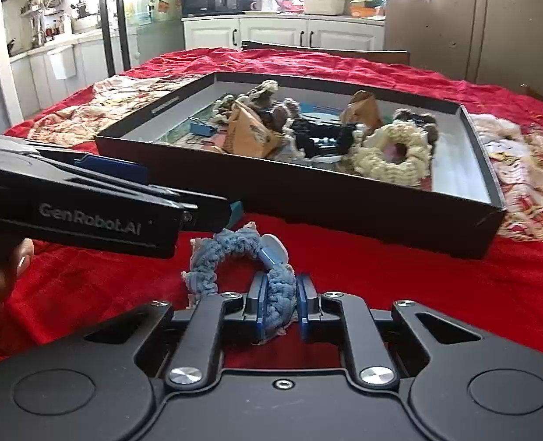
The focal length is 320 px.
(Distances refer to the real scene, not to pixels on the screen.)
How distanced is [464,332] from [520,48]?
60.83 inches

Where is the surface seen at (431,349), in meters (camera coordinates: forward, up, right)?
(0.062, -0.029, 0.035)

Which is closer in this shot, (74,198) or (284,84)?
(74,198)

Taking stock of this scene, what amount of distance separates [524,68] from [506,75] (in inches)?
3.97

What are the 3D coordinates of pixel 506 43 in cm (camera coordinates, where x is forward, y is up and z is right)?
(97.0, 74.5, 100.6)

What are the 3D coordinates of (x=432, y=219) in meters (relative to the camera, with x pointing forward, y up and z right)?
(0.179, 0.000, 0.096)

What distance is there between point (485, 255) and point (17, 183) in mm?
242

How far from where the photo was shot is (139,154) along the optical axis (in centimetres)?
24.0

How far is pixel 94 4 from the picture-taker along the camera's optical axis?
2.564 meters

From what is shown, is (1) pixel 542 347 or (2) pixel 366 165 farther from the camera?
(2) pixel 366 165

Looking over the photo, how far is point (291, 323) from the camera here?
0.458ft

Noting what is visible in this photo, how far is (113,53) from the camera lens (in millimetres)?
1675

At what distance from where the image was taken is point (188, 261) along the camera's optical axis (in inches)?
7.57

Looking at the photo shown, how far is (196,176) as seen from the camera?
0.752 ft

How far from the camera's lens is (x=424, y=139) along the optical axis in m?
0.239

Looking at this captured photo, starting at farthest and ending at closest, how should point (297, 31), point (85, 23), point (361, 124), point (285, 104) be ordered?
1. point (85, 23)
2. point (297, 31)
3. point (285, 104)
4. point (361, 124)

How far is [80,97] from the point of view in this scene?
1.566 feet

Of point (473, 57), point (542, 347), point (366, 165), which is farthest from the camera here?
point (473, 57)

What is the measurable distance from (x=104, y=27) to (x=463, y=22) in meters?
1.898

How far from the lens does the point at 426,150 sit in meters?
0.236

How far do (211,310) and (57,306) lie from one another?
5.46 inches

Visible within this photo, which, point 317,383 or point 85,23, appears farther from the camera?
point 85,23

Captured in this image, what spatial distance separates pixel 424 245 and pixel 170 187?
0.189m
